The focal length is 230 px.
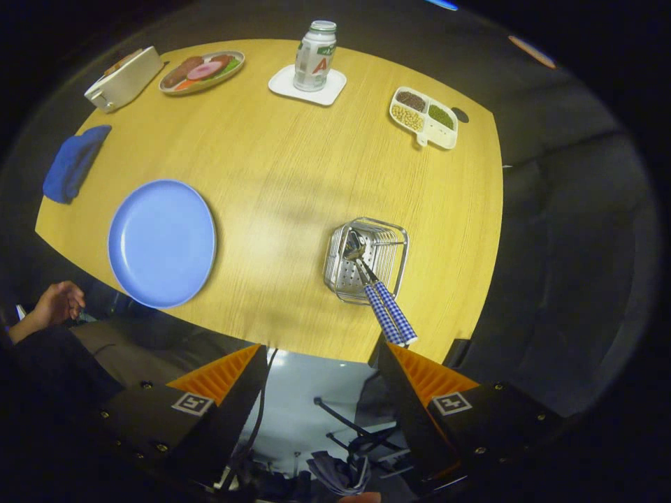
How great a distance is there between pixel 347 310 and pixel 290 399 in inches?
46.28

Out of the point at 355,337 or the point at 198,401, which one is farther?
the point at 355,337

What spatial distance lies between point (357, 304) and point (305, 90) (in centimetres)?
47.9

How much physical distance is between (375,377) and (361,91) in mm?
1460

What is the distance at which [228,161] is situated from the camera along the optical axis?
330mm

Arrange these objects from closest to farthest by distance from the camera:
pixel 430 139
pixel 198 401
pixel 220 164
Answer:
1. pixel 198 401
2. pixel 220 164
3. pixel 430 139

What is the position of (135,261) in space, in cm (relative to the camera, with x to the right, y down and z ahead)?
(-35.6, 1.6, 29.2)

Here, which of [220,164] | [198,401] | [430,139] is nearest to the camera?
[198,401]

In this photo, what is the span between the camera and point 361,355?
15.06 inches

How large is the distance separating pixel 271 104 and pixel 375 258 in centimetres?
38.8

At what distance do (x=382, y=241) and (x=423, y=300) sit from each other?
0.157m

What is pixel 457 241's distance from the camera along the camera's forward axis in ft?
1.356

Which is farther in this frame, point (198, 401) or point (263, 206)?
point (263, 206)

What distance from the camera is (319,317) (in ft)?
1.196

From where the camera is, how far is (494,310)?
1.692ft

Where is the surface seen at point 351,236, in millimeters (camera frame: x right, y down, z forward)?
(24, -26, 348)

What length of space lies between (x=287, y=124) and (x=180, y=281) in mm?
363

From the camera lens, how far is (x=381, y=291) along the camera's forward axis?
23.7cm

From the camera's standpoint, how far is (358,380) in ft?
3.722

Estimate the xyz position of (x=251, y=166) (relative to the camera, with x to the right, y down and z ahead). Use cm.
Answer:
(-13.7, -16.3, 33.7)

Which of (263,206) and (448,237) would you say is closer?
(263,206)

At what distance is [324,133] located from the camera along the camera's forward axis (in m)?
0.358

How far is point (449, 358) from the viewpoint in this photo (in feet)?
1.356
